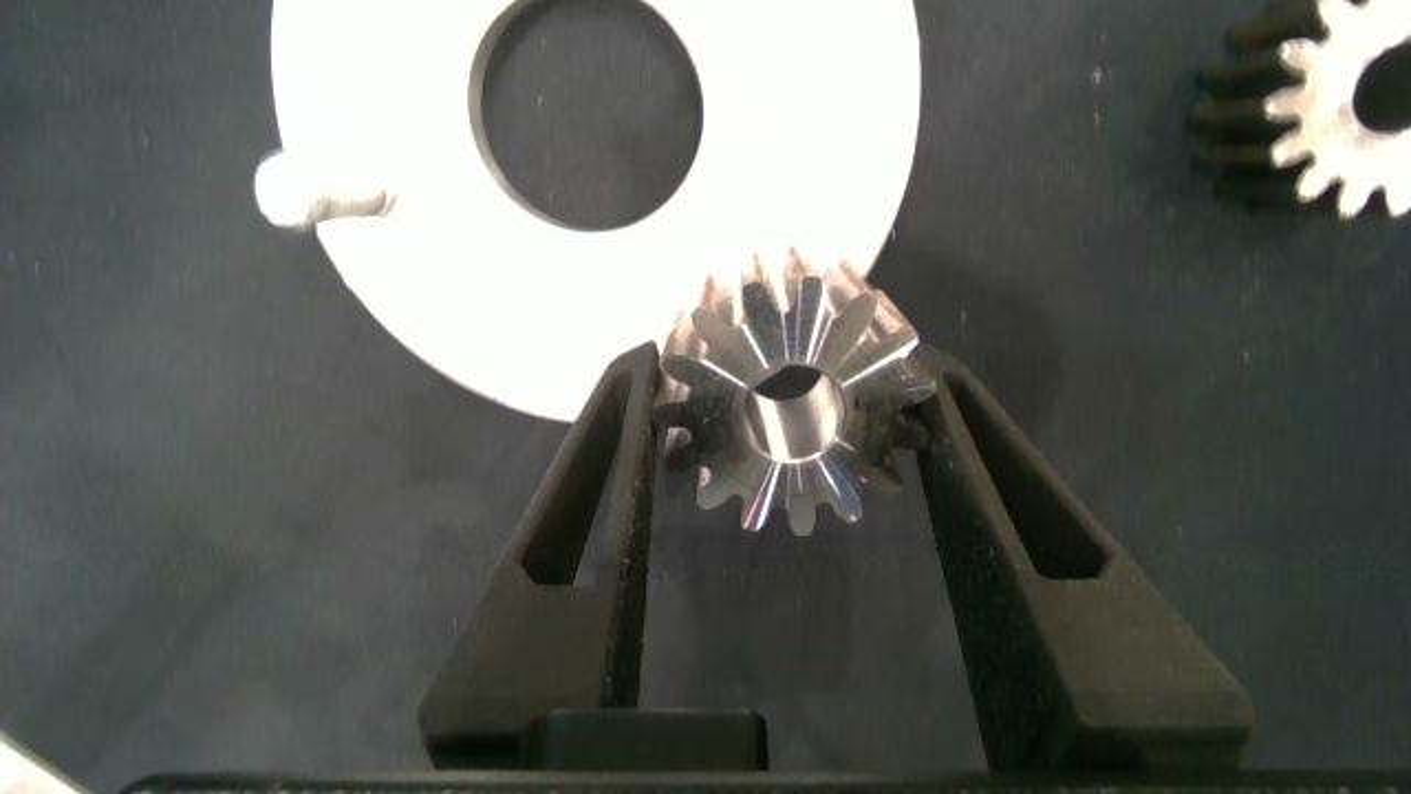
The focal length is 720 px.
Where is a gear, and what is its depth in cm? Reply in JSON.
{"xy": [757, 411], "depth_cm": 11.4}
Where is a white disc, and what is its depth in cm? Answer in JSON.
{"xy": [516, 298], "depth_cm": 16.8}
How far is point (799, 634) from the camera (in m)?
0.19
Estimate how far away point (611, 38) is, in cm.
15.1
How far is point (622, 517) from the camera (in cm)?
8.4
